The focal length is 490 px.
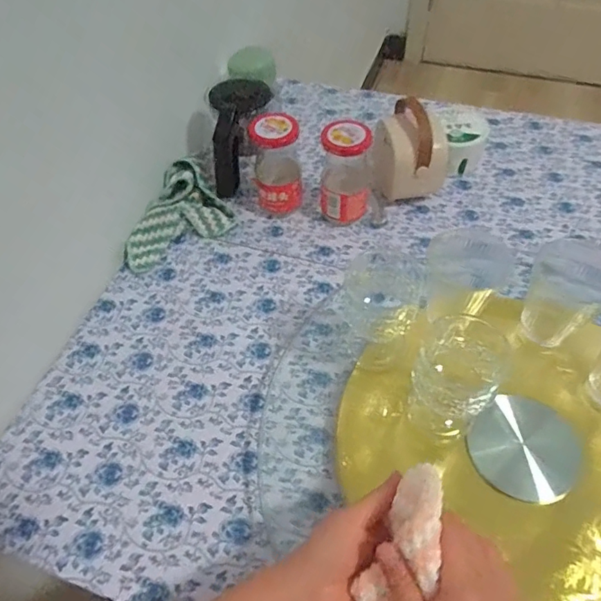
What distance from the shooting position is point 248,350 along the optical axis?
0.54 m

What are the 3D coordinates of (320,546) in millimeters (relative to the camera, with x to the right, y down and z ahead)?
(14, 169, 337)

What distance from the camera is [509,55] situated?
6.520 feet

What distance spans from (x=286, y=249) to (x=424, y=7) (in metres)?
1.73

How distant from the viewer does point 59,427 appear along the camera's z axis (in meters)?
0.49

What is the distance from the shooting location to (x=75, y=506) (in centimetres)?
44.7

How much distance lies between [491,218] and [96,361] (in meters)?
0.52

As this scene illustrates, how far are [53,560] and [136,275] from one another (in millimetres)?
312

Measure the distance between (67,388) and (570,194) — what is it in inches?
26.65

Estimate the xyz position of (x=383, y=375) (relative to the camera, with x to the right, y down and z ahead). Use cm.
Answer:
(8.3, 7.5, 49.0)

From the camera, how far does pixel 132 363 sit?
0.53m

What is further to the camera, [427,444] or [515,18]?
[515,18]

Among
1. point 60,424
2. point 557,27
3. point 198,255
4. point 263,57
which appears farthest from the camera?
point 557,27

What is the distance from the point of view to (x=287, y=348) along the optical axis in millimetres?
537

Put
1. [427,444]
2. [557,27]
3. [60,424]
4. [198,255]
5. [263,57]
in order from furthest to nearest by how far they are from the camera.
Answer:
[557,27] > [263,57] > [198,255] > [60,424] > [427,444]

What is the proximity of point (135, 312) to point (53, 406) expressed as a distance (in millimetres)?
132

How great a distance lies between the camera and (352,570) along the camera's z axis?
0.33m

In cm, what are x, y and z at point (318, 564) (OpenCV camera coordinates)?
(1.2, 17.9, 33.1)

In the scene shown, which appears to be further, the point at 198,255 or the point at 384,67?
the point at 384,67

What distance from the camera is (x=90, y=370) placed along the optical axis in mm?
528

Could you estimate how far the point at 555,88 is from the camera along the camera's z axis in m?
2.01

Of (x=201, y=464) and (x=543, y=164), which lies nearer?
(x=201, y=464)

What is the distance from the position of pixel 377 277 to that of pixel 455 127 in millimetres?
263
